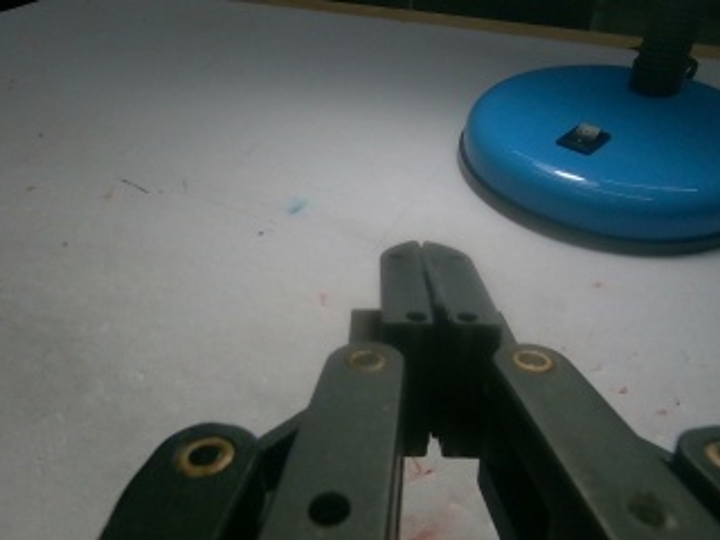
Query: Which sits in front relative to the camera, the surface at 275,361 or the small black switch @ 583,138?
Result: the surface at 275,361
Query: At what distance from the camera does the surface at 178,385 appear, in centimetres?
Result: 15.6 centimetres
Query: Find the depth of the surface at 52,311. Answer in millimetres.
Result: 185 millimetres
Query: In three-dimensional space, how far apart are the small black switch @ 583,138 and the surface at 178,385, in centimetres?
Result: 18.3 centimetres
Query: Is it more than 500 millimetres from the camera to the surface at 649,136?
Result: no
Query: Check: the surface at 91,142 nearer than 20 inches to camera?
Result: yes
